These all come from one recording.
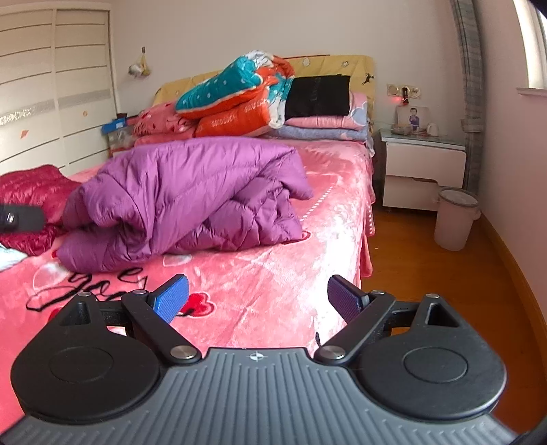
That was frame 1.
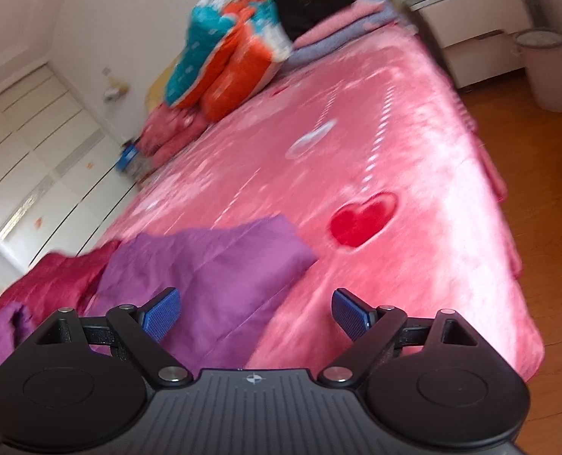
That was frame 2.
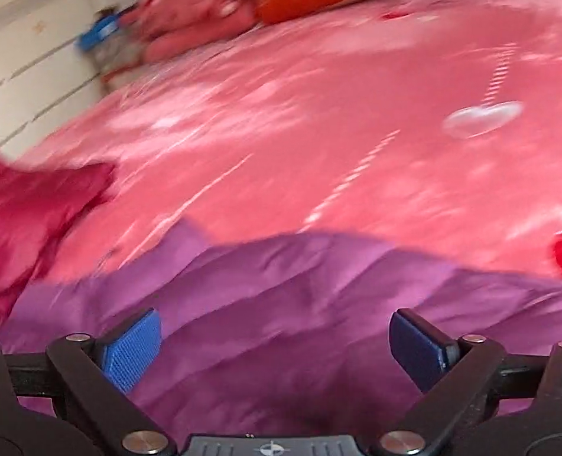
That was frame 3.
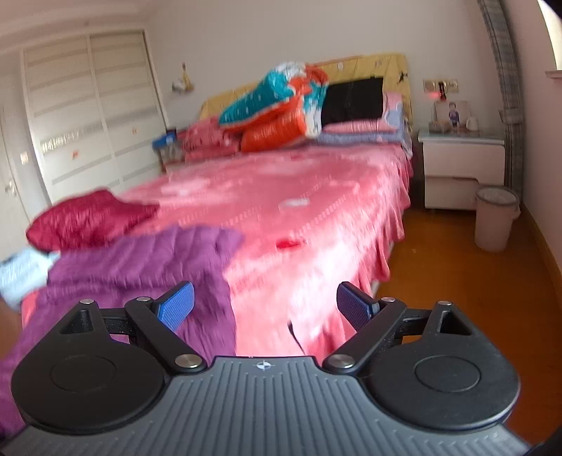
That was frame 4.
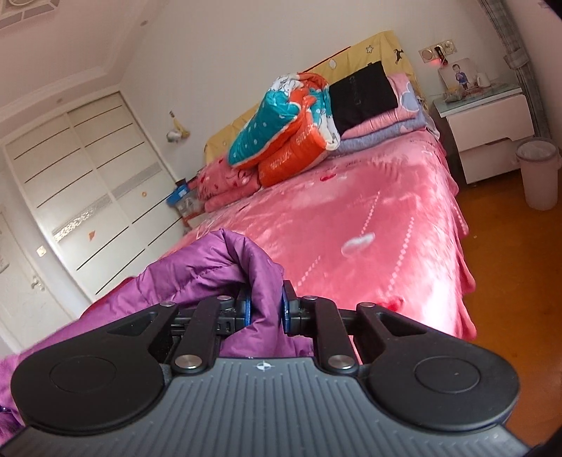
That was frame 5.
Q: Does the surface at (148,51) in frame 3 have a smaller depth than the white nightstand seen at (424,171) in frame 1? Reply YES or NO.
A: NO
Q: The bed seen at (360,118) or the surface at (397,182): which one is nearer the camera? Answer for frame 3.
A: the surface at (397,182)
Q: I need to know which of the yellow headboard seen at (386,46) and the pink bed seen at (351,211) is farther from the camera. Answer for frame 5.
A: the yellow headboard
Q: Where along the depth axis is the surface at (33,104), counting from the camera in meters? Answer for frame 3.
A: ~2.06 m
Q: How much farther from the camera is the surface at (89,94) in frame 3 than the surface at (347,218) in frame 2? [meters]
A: 2.07 m
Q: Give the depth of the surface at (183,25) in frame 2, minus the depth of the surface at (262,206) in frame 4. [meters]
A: 0.66 m
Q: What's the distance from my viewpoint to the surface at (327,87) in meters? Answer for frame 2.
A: ~0.57 m
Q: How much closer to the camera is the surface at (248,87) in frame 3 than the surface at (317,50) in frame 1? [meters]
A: 0.68 m
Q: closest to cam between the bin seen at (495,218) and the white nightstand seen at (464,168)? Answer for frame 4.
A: the bin
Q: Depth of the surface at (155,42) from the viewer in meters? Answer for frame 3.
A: ~1.53 m
